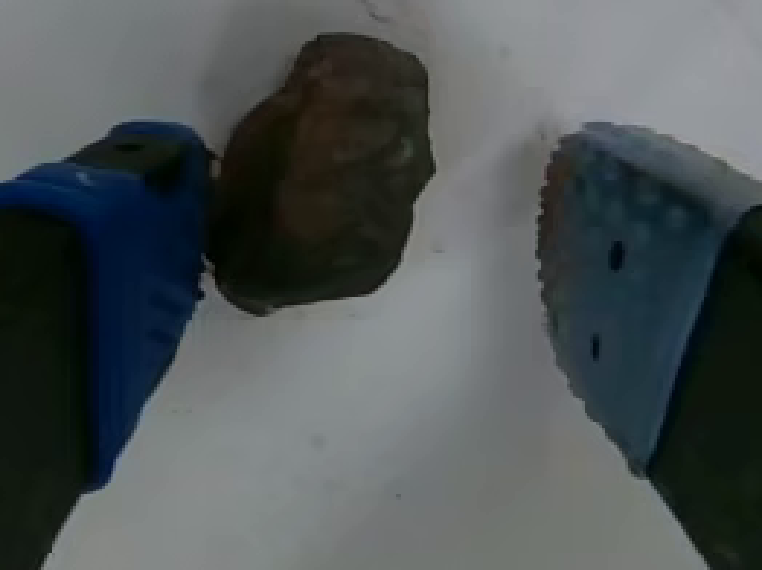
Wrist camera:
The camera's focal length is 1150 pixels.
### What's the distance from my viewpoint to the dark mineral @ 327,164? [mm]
105 mm.

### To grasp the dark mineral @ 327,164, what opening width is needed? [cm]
2 cm.

